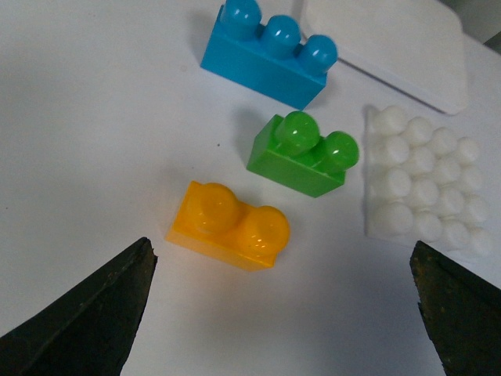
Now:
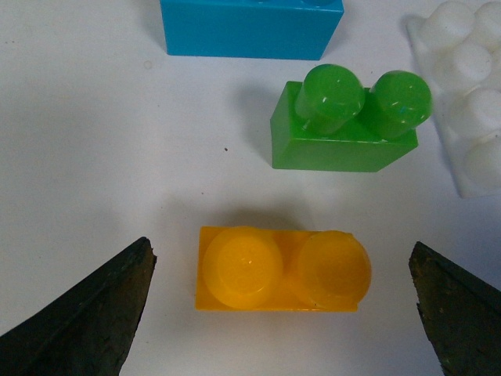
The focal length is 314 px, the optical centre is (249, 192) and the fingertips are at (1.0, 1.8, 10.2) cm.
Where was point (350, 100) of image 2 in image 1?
[309, 137]
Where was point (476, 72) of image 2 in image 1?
[397, 156]
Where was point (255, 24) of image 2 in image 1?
[266, 71]
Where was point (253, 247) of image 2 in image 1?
[224, 197]
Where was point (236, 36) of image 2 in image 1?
[251, 73]
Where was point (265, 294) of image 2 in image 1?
[222, 226]
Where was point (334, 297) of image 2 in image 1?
[263, 243]
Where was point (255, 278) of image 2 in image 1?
[219, 214]
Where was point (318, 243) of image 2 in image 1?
[263, 210]
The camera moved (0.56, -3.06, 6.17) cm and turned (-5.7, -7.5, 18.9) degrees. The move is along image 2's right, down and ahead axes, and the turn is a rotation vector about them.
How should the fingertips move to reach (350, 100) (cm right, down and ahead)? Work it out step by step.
Same point in image 1: (309, 137)
Lens distortion: small
With the camera's turn undone = (309, 137) rotated by (5.7, 7.5, -18.9) degrees = (326, 78)
Disparity in x = 326 - 350 = -24 px
Pixels from centre = 326 - 249 = 77 px
Depth = (focal length * move right - pixels from centre * move ahead) / disparity = (314 * 0.56 - 77 * 6.17) / (-24) = (175.84 - 475.09) / (-24) = -299.25 / (-24) = 12.5 cm
Right of the camera = (x - centre x) * depth / focal length = (350 - 249) * 12.5 / 314 = 4.0 cm
Down from the camera = (y - centre y) * depth / focal length = (100 - 192) * 12.5 / 314 = -3.7 cm
Offset = (right, down, depth) - fingertips = (4.0, -3.7, 12.5) - (1.0, 1.8, 10.2) = (3.0, -5.5, 2.3) cm
Between the fingers? no
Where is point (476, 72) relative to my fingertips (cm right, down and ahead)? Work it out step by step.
Same point in image 1: (397, 156)
Lens distortion: small
With the camera's turn undone = (397, 156) rotated by (5.7, 7.5, -18.9) degrees = (427, 62)
Disparity in x = 427 - 476 = -49 px
Pixels from centre = 427 - 249 = 178 px
Depth = (focal length * move right - pixels from centre * move ahead) / disparity = (314 * 0.56 - 178 * 6.17) / (-49) = (175.84 - 1098.26) / (-49) = -922.42 / (-49) = 18.8 cm
Right of the camera ≈ 13.7 cm
Down from the camera ≈ -7.3 cm
Offset = (right, down, depth) - fingertips = (13.7, -7.3, 18.8) - (1.0, 1.8, 10.2) = (12.7, -9.1, 8.6) cm
Between the fingers? no
